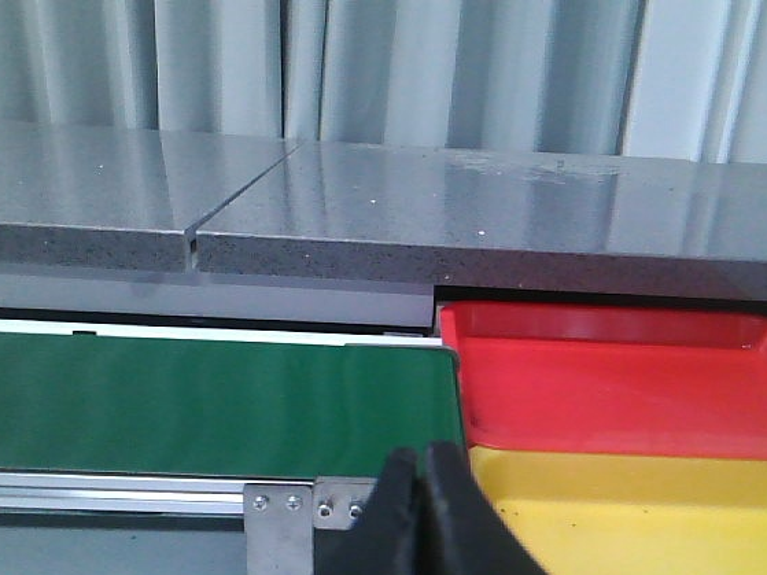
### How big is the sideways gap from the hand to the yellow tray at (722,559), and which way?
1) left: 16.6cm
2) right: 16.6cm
2

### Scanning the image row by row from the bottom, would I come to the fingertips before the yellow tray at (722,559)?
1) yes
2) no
2

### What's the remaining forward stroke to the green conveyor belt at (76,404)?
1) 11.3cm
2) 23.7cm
2

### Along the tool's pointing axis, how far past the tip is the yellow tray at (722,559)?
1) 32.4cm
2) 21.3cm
2

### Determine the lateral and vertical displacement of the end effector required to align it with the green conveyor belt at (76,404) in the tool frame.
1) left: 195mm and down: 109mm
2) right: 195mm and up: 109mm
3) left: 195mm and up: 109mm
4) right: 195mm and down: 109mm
1

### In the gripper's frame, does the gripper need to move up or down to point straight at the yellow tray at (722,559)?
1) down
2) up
1

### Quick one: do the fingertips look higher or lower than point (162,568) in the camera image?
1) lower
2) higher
2

